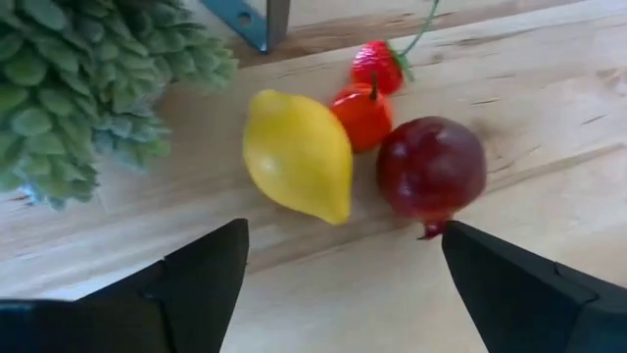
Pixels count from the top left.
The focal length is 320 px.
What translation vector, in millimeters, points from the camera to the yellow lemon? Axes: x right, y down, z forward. (-8, -14, 132)
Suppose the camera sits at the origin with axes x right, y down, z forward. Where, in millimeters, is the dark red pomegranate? (49, -5, 133)
